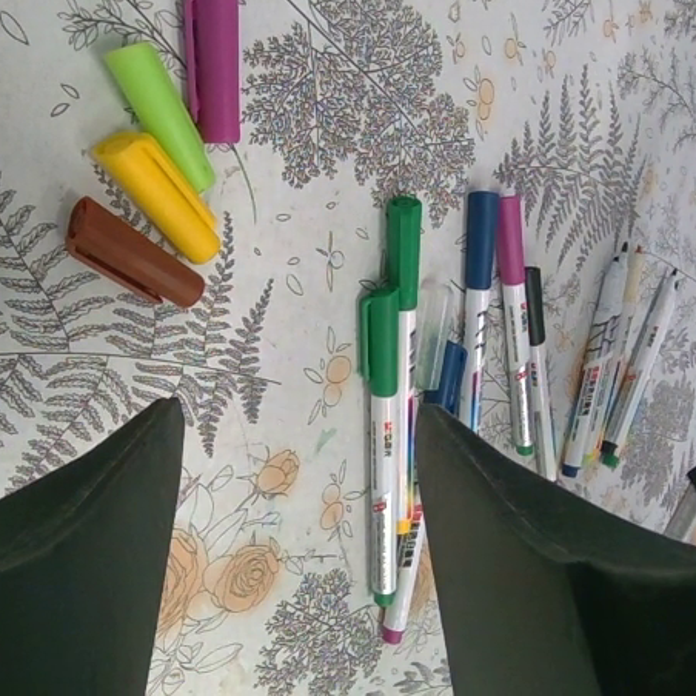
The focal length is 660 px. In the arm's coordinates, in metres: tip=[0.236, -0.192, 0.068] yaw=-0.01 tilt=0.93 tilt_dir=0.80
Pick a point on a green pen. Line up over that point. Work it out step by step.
Green pen: pixel (379, 361)
Where the gripper would land: (159, 357)
Gap right in the image ≈ 0.086 m
Gap up in the image ≈ -0.016 m
Image right, in the arm's axes = (cos(yaw), sin(yaw)) = (cos(-0.01), sin(-0.01)) = (1.000, -0.010)
Image up, in the arm's axes = (-sin(yaw), cos(yaw)) = (0.010, 1.000)
Move = gap right * image right + gap up * image up = 0.086 * (1.000, -0.010) + (-0.016) * (0.010, 1.000) = (0.086, -0.017) m
New position = tip + move = (0.236, -0.192) + (0.086, -0.017) = (0.322, -0.209) m
Length of the move = sqrt(0.086^2 + (-0.017)^2) = 0.088 m
Lined up before the move (within 0.02 m)? 0.088 >= 0.02, so no
